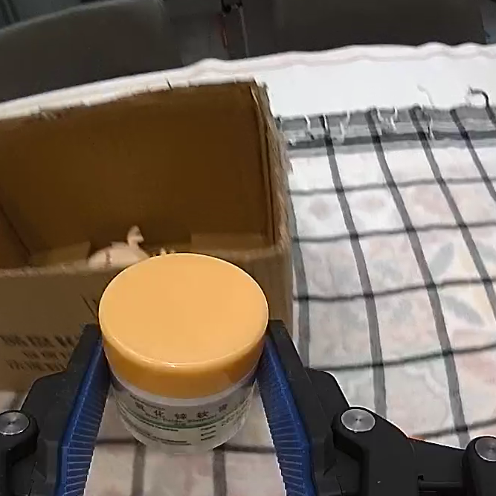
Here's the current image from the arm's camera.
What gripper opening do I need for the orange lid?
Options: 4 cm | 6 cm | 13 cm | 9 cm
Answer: 4 cm
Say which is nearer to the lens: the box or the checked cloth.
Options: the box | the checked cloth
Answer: the box
